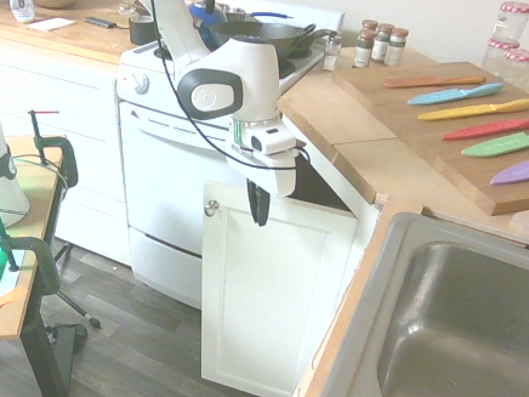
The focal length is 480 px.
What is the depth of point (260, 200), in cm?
91.1
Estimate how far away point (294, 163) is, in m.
0.812
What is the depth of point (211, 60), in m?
0.772
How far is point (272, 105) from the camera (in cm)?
81.3
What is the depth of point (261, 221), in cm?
94.5
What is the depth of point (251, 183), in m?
0.919
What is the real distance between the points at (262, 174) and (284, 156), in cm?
6.1
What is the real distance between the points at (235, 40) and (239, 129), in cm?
14.5
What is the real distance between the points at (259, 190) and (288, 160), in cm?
10.9
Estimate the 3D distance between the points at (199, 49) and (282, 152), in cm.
24.5
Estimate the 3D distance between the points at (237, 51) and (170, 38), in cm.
14.3
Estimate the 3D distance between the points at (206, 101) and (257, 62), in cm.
10.3
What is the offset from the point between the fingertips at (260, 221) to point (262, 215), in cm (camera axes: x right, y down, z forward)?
0.3, -1.2, -2.0
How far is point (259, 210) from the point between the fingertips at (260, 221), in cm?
3.8
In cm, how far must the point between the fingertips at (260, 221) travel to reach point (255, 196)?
6.2
